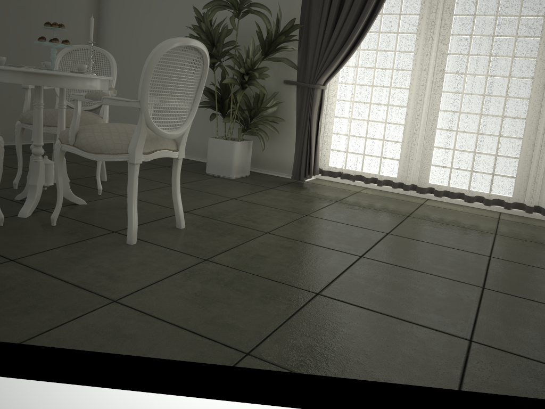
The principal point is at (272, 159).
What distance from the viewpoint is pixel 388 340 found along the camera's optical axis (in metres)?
1.68

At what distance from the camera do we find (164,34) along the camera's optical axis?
5.39 meters

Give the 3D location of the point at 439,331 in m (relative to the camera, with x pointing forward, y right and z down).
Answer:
(1.78, 0.63, 0.65)

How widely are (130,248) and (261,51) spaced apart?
2.53m

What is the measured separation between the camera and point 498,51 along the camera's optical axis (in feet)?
12.2

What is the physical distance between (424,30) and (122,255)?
3.37 m

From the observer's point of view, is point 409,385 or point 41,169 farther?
point 41,169

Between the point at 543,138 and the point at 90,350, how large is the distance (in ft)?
11.5

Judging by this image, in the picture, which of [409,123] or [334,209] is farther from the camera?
[409,123]

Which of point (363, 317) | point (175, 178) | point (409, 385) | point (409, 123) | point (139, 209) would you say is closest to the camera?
point (409, 385)

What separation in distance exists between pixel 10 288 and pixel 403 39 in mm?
3462

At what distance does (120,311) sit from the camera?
1.69m

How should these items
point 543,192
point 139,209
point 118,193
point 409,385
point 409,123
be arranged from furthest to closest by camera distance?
1. point 409,123
2. point 543,192
3. point 118,193
4. point 139,209
5. point 409,385

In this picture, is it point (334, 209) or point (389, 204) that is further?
point (389, 204)

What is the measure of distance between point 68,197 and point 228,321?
1.73m

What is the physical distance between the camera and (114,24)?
5731mm

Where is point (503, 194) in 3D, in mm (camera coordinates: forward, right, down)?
(3851, 1895, 283)

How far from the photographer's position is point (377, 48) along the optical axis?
13.8 ft

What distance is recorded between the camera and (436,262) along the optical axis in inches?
102

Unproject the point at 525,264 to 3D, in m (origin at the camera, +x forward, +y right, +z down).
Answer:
(2.70, 1.45, 0.60)

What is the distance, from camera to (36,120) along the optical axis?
271 centimetres

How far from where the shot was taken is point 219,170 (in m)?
4.46

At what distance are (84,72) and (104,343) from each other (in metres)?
1.69
